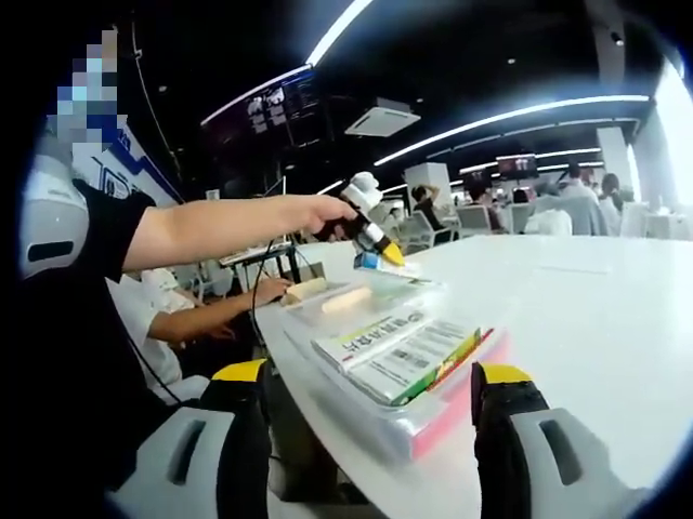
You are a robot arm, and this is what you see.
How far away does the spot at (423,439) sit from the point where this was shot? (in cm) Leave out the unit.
11.3
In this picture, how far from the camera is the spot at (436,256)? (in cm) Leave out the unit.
83.5
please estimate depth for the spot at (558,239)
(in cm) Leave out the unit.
73.9
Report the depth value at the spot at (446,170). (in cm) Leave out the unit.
442.7
